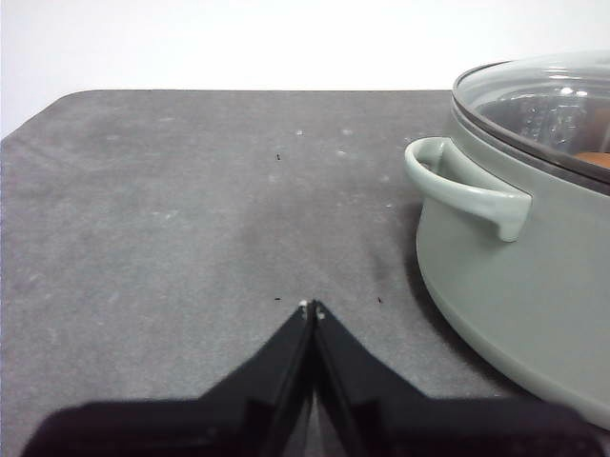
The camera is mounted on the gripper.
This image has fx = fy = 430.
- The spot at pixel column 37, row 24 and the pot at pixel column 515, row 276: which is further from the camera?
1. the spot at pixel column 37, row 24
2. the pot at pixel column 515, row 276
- 1
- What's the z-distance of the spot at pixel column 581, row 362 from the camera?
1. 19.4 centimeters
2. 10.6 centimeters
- 1
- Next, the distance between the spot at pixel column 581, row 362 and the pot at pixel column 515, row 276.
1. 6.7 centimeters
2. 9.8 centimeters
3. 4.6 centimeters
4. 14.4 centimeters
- 3
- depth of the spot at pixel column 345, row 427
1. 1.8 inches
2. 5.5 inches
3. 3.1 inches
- 3
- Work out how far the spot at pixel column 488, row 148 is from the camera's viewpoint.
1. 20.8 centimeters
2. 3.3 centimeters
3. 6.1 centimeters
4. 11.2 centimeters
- 1
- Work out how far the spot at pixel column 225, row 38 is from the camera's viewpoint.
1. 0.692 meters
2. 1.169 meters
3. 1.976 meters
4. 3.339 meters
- 1
